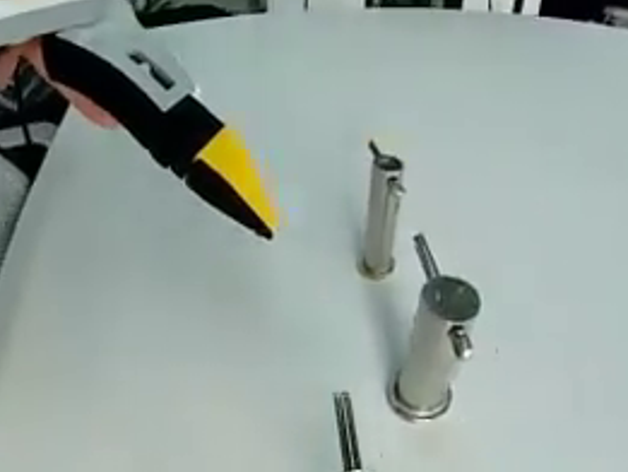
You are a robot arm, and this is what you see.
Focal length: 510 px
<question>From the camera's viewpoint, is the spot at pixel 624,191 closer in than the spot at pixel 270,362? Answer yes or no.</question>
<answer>No.</answer>
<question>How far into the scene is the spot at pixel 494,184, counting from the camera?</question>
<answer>0.307 m.</answer>
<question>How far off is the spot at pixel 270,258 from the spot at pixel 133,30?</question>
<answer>0.132 m.</answer>
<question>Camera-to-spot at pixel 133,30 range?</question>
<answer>0.206 m.</answer>
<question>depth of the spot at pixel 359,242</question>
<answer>0.269 m.</answer>
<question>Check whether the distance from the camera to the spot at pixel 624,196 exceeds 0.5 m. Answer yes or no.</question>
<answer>No.</answer>
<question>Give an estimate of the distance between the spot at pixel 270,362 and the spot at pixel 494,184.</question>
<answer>0.184 m.</answer>
